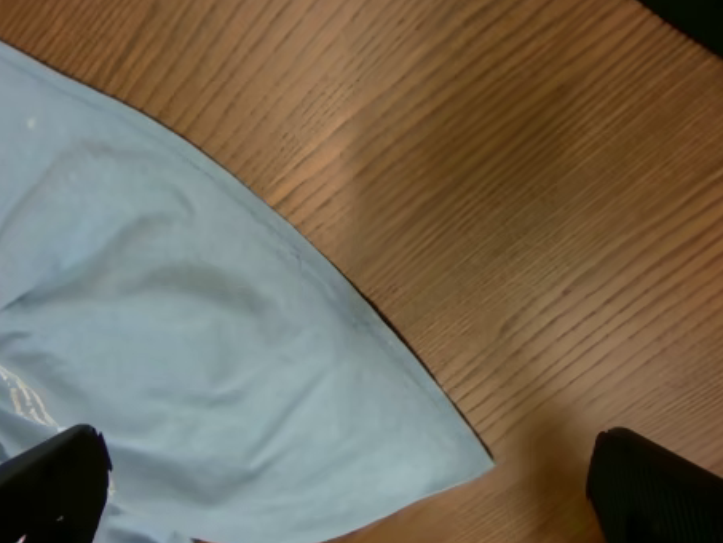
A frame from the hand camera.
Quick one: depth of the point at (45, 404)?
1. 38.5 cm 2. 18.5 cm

1.

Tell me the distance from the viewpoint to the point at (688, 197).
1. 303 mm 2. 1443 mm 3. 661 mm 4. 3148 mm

1.

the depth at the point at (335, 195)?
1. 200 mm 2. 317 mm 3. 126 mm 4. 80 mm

2.

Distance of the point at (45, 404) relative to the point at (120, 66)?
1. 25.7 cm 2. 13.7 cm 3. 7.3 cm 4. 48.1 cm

1.

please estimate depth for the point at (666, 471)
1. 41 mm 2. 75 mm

2.

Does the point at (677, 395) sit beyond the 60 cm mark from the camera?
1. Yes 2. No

2.

